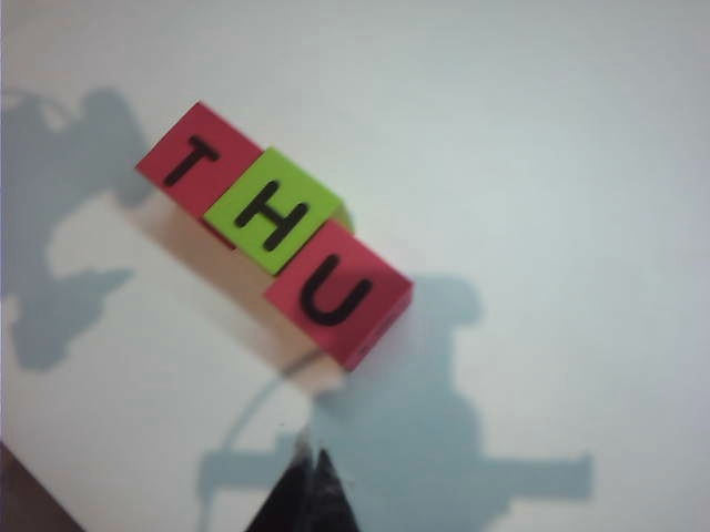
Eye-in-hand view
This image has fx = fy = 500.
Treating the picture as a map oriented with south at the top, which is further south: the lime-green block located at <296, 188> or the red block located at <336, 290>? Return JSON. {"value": "the lime-green block"}
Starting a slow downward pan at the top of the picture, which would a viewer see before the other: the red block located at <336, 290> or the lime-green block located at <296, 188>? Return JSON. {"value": "the lime-green block"}
